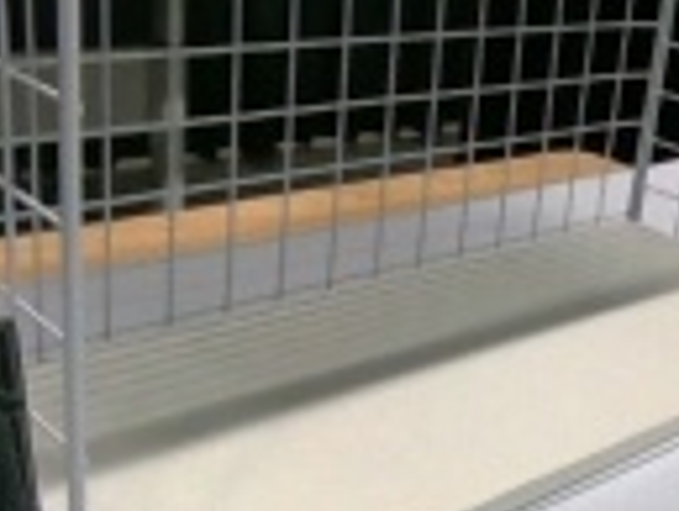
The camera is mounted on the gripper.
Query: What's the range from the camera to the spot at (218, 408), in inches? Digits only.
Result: 15.6
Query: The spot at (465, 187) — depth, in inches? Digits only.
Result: 26.7
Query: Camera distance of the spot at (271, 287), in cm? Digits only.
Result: 52.6
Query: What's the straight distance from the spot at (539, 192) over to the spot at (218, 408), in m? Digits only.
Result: 0.316
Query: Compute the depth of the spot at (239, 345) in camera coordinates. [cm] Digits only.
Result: 44.1
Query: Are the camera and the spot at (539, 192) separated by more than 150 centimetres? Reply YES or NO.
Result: NO.
